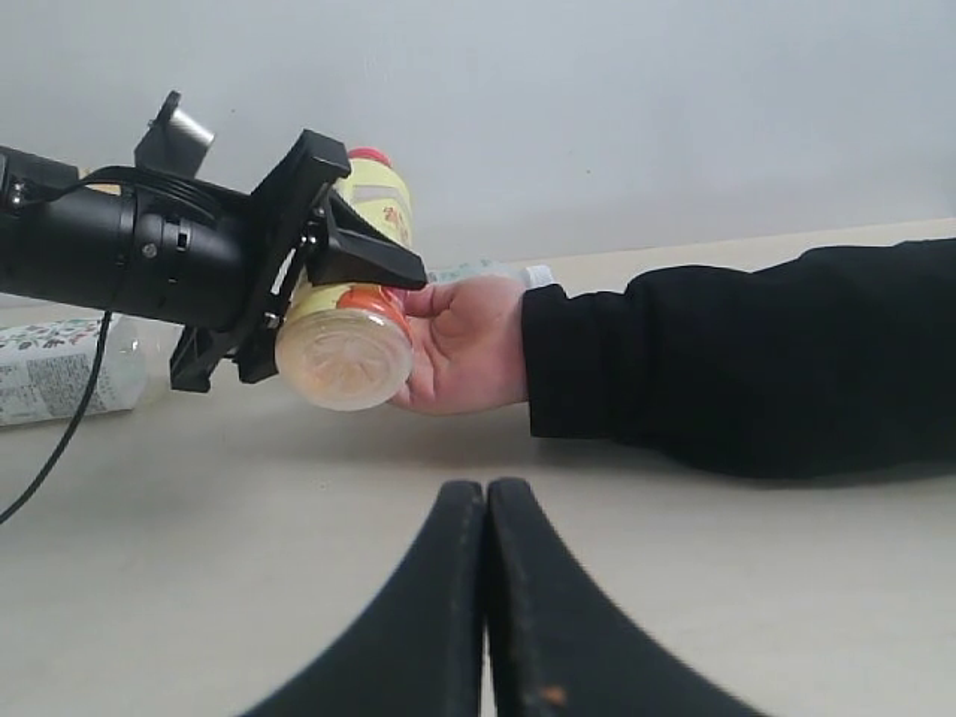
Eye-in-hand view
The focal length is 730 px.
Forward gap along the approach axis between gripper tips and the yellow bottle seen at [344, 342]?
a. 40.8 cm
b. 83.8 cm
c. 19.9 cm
c.
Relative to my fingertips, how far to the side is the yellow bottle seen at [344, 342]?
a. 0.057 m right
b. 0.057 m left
b.
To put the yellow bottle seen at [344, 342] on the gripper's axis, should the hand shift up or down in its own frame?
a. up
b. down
b.
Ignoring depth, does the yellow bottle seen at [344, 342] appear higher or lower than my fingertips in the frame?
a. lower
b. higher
b.
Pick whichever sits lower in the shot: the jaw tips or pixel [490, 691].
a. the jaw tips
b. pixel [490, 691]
b.
